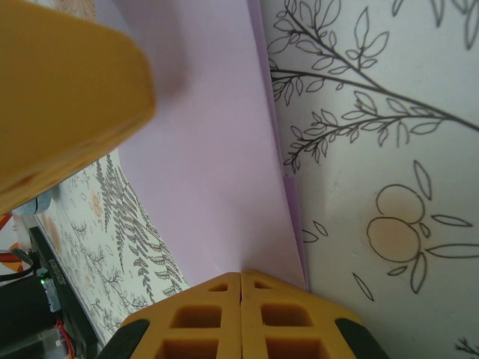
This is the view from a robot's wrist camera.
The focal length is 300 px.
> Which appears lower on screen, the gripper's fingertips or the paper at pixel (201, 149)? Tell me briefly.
The gripper's fingertips are lower in the frame.
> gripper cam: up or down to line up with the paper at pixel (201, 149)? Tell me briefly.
Up.
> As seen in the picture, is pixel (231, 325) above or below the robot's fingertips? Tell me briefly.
Pixel (231, 325) appears below the robot's fingertips in the picture.
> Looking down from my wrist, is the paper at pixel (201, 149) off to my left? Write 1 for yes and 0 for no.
1
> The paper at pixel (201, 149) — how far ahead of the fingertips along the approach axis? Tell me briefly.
Roughly 0.8 inches ahead of the tips.
